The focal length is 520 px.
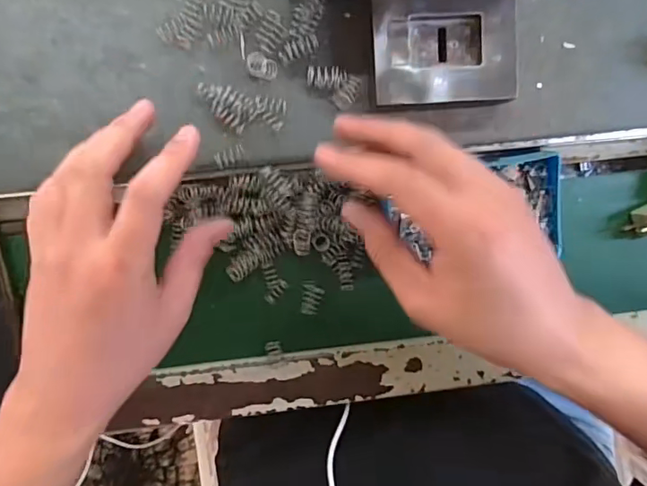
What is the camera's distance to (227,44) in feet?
0.985

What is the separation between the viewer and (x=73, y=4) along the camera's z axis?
11.61 inches

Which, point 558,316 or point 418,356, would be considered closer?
point 558,316

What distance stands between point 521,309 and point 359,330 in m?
0.153

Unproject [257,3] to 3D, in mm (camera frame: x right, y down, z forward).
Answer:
(-37, -136, 297)

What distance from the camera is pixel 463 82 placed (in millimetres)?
292

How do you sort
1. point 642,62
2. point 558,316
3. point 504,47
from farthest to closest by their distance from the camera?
1. point 642,62
2. point 504,47
3. point 558,316

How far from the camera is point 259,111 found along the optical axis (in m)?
0.304

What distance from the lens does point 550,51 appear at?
318 millimetres

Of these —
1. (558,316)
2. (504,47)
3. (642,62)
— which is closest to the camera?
(558,316)

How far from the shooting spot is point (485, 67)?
0.958 feet

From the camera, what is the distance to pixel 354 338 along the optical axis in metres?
0.364

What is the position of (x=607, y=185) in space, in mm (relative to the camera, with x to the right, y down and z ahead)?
(201, -41, 372)

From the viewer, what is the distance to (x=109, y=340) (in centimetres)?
25.6

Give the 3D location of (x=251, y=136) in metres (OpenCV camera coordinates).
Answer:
(-0.042, -0.062, 0.309)

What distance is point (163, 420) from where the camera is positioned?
35.9 centimetres

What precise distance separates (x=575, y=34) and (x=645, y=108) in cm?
6.7

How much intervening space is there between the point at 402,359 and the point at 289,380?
0.263 feet

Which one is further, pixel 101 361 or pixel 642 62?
pixel 642 62

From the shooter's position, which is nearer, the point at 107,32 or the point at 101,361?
the point at 101,361

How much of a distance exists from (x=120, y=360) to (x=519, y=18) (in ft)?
0.972

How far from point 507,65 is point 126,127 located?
0.208 m

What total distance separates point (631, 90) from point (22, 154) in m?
0.368
